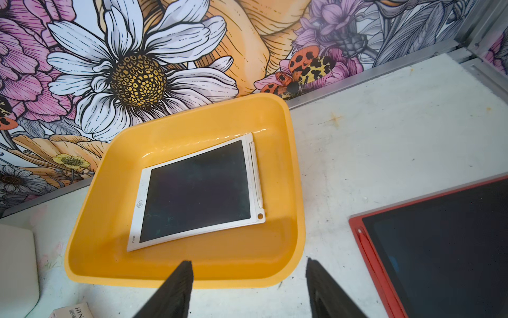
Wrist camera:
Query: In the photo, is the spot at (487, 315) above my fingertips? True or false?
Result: False.
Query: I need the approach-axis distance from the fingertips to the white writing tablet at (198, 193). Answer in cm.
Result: I'd say 20.1 cm.
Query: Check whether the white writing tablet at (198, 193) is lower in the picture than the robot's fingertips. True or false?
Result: False.
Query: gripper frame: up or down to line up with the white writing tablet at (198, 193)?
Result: Move the gripper down.
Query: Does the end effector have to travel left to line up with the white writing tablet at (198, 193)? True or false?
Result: True.
